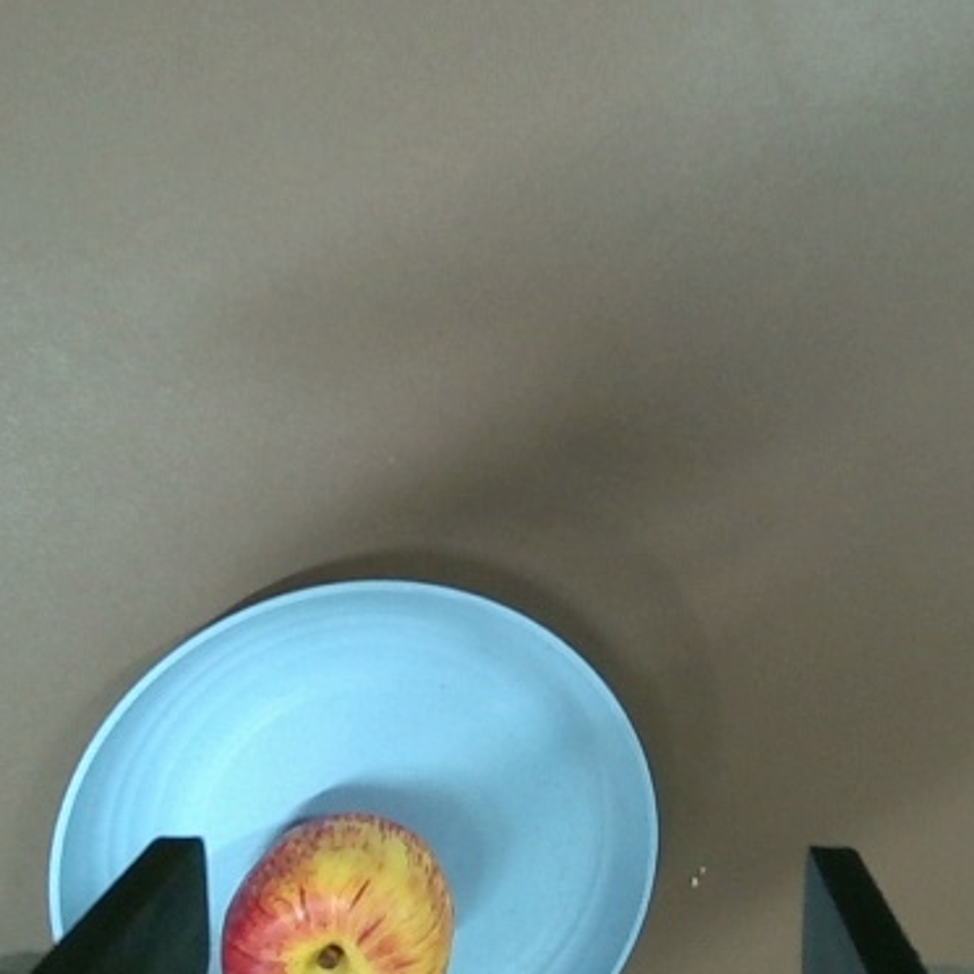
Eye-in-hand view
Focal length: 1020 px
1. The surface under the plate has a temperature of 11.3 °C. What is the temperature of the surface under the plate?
The surface under the plate is at 11.3 °C.
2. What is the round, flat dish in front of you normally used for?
Serving or holding food
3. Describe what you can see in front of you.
A red and yellow apple, which may be artificial, sits on a light blue plate on a plain brownish surface. The dark tips of your gripper show at the bottom of the view, and a few tiny pale specks lie to the right of the plate. The rest of the surface is empty.
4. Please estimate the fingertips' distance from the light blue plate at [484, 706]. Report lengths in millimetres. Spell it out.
one hundred ninety-three millimetres
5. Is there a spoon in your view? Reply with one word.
No
